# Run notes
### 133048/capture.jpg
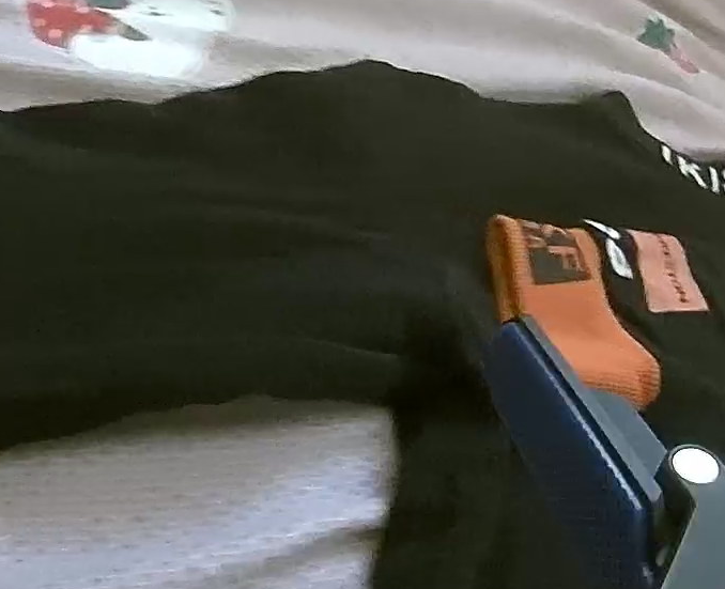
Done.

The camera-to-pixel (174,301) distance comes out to 17.8 cm.
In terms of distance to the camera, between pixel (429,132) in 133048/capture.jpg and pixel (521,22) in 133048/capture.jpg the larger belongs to pixel (521,22) in 133048/capture.jpg.
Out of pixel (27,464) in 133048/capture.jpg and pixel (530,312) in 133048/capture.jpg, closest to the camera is pixel (27,464) in 133048/capture.jpg.
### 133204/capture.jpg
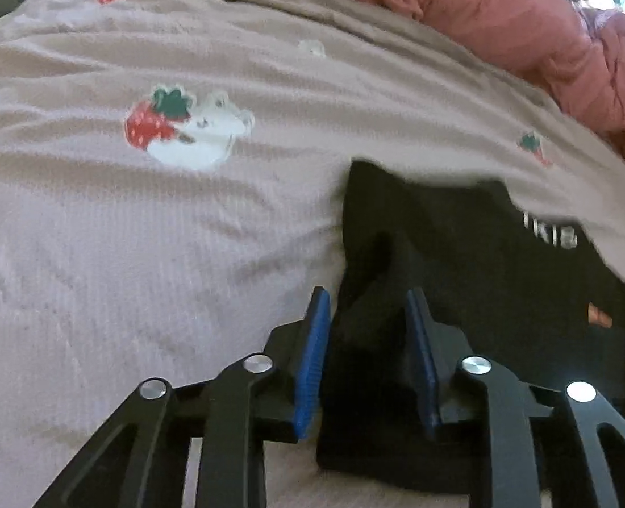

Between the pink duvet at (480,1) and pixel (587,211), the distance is 32.9 cm.
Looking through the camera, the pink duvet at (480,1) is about 35.0 cm away.
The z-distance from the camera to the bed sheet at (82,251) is 16.4 cm.
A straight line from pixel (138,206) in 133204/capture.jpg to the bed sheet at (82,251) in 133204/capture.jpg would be 4.5 cm long.
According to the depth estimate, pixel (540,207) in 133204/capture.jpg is 31.8 cm from the camera.
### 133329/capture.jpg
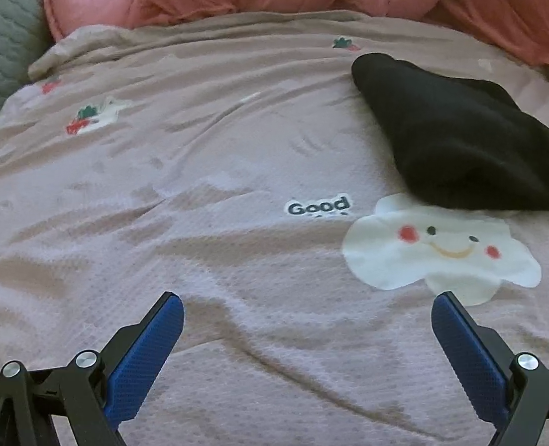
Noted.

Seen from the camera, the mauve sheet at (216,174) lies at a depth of 25.8 cm.
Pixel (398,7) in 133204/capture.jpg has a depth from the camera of 36.4 cm.
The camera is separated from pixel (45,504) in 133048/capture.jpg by 13.9 cm.
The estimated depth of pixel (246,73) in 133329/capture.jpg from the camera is 39.3 cm.
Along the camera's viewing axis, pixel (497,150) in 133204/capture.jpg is 33.6 cm out.
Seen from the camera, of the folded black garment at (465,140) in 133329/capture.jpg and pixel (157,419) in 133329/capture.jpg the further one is the folded black garment at (465,140) in 133329/capture.jpg.
